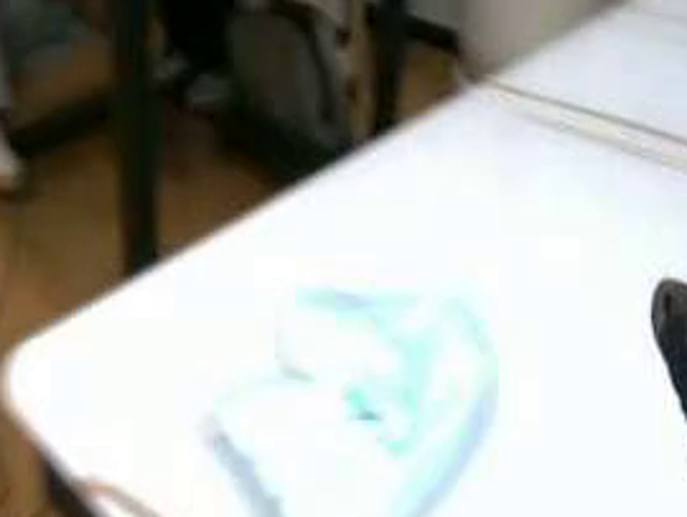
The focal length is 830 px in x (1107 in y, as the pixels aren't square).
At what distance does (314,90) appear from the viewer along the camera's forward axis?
2052 millimetres

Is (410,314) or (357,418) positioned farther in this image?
(410,314)

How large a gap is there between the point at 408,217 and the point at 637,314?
0.398 feet

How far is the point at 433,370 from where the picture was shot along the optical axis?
361 millimetres

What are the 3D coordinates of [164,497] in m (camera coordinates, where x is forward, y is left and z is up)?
(0.308, 0.069, -0.069)

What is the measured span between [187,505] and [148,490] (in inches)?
0.66

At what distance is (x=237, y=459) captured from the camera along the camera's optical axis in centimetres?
32.6

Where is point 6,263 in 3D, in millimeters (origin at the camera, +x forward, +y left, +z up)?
(1882, 810, -8)

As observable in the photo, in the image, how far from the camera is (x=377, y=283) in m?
0.422

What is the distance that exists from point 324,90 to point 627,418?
1.739m

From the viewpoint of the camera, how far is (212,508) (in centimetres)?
30.7

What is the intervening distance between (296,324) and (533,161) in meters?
0.214

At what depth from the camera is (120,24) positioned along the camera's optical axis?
1.254 m

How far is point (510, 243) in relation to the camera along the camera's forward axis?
0.461 meters

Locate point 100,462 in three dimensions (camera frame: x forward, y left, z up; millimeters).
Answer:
(319, 98, -61)

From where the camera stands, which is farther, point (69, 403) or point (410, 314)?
point (410, 314)

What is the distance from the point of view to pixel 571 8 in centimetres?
234.3

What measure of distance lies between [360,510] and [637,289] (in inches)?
8.04

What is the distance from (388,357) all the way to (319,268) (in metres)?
0.081

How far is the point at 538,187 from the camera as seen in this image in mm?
508
